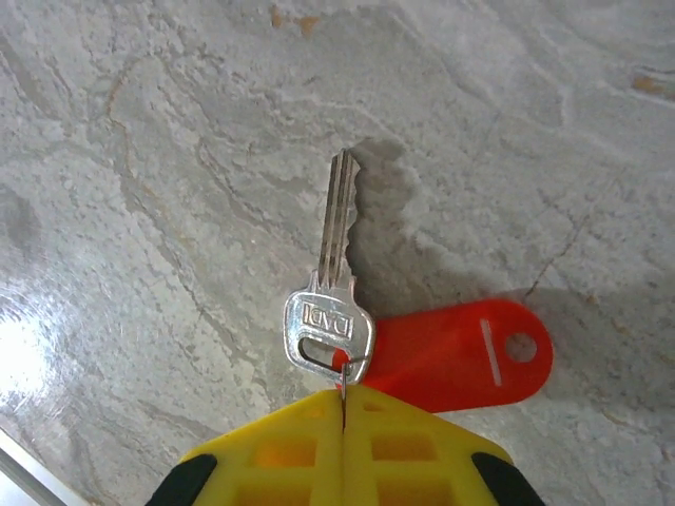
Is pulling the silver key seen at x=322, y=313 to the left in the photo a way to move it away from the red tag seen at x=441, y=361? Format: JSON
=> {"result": "yes"}
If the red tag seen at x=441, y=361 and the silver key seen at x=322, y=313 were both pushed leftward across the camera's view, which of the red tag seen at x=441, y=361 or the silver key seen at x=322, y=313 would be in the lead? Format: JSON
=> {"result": "the silver key"}
